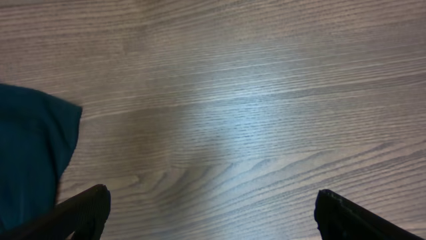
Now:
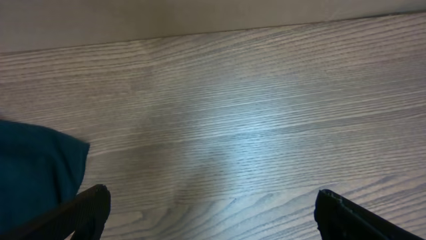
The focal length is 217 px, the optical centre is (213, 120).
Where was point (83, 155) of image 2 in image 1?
[76, 119]
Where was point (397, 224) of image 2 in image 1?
[390, 189]
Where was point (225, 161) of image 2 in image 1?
[222, 126]
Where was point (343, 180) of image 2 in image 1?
[341, 146]
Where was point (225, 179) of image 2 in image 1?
[222, 144]
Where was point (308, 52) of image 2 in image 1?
[312, 12]
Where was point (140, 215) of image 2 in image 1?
[137, 179]
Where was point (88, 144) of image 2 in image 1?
[80, 107]
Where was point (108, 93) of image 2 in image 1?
[99, 54]
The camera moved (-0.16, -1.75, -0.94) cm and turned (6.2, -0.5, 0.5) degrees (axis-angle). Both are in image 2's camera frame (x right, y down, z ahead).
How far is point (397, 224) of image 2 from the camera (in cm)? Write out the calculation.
Match in image 1: (390, 189)
Lens distortion: small
With the camera's turn undone = (390, 189) rotated by (-6.2, 0.5, -0.5) degrees = (401, 215)
Shift in y = 215 - 224 = -9 px, too small to triangulate
Estimated depth ≈ 31.0 cm
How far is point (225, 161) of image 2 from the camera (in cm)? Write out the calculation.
Match in image 1: (222, 126)
Lens distortion: small
With the camera's turn undone = (222, 126) rotated by (-6.2, 0.5, -0.5) degrees = (224, 150)
Shift in y = 150 - 161 = -11 px
Pixels from centre = 150 - 120 = 30 px
Depth = (focal length × move down - pixels from centre × move ahead) / shift = (217 × (-1.75) - 30 × (-0.94)) / (-11) = (-379.75 - (-28.2)) / (-11) = -351.55 / (-11) = 32.0 cm
